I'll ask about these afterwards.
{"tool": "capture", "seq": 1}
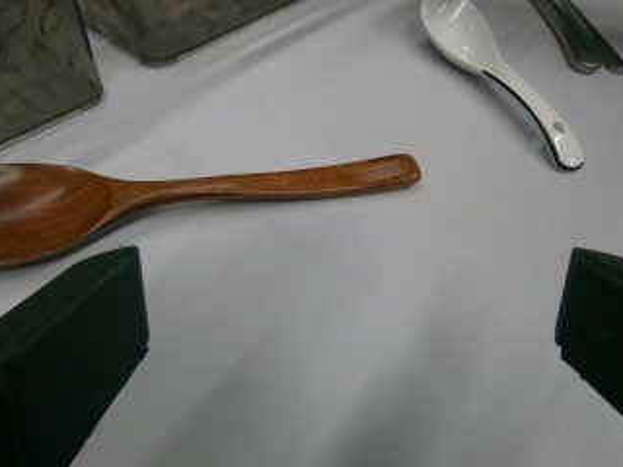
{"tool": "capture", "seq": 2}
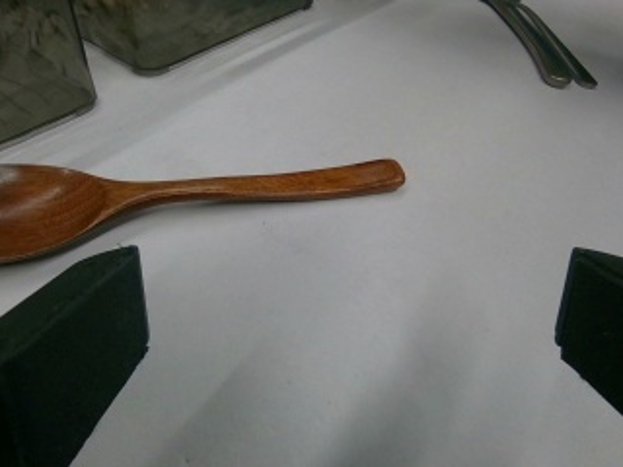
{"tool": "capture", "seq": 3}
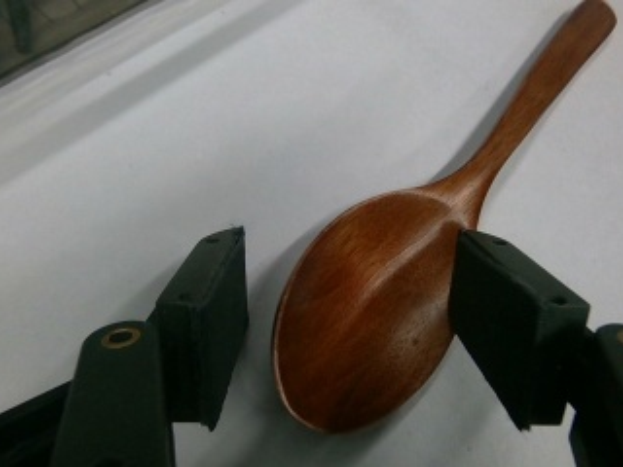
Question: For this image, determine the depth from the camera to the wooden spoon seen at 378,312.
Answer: 0.092 m.

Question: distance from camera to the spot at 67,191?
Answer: 0.119 m.

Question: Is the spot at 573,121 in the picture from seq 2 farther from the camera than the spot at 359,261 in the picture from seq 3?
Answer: Yes.

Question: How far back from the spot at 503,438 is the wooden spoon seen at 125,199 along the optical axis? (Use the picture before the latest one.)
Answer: 0.026 m.

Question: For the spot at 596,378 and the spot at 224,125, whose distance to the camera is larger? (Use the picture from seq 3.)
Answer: The spot at 224,125.

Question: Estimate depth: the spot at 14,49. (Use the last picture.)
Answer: 0.126 m.

